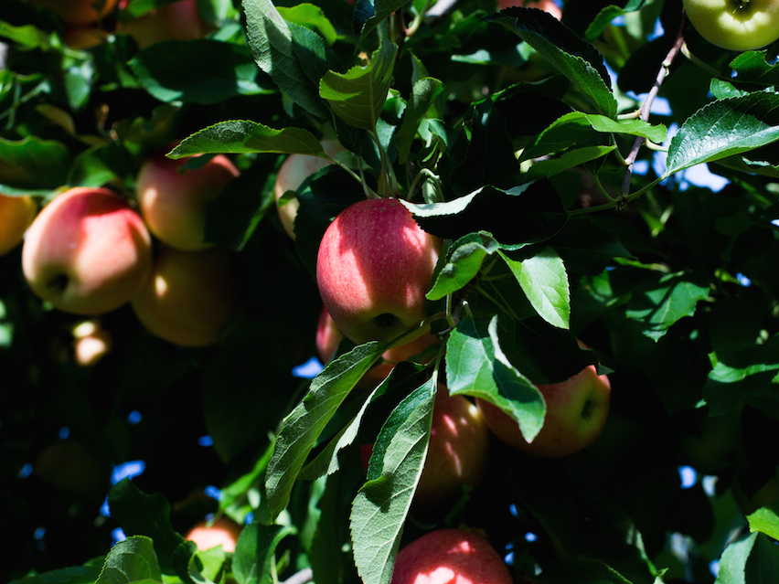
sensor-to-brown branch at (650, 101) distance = 539 millimetres
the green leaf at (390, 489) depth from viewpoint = 473 millimetres
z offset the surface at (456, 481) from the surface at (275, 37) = 96 millimetres
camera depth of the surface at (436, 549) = 570 millimetres
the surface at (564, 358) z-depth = 499 millimetres
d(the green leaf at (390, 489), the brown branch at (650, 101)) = 258 millimetres
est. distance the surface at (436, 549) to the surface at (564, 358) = 154 millimetres
